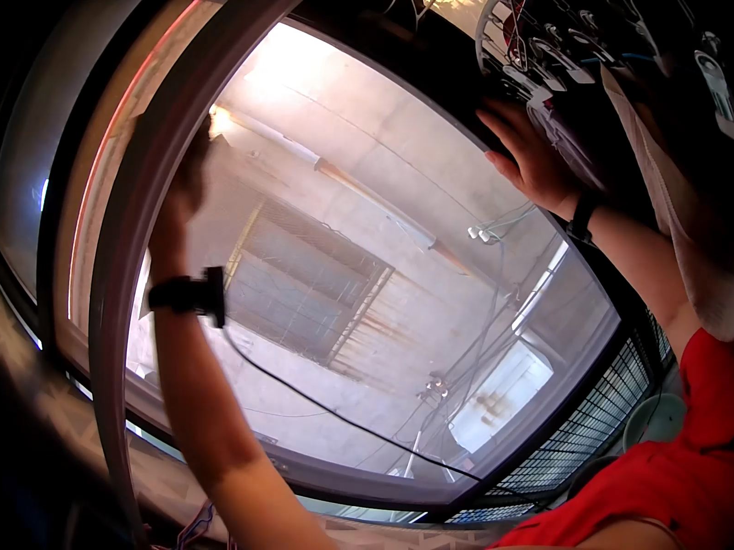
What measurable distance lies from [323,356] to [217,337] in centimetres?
82.4

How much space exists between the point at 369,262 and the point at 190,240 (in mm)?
1457

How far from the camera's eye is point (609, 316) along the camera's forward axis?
51.9cm

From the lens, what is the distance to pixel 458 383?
2092 millimetres

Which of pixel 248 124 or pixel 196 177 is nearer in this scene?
pixel 196 177

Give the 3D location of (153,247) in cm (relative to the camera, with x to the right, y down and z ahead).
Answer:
(-23.0, -3.2, 23.7)

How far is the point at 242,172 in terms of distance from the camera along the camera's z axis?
5.321ft

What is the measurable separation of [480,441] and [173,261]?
2885 millimetres

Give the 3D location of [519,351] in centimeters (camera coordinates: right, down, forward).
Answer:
(138.9, 69.1, 225.1)

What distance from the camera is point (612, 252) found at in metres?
0.245

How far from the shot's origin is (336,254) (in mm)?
1915

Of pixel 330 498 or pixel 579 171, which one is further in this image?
pixel 330 498

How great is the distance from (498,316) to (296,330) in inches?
60.93

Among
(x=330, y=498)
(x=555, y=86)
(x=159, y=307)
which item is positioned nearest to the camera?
(x=555, y=86)

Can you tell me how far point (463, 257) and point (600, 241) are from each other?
1.757m

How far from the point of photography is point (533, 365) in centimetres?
214.1

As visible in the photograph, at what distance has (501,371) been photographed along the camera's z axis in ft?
7.607

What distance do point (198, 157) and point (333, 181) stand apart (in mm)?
1483

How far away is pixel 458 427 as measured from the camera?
7.714 ft

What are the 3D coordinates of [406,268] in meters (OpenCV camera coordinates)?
(0.274, -0.047, 1.981)

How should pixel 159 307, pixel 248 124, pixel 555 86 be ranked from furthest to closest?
pixel 248 124
pixel 159 307
pixel 555 86

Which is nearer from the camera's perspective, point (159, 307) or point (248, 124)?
point (159, 307)

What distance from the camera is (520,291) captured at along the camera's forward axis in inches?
79.16
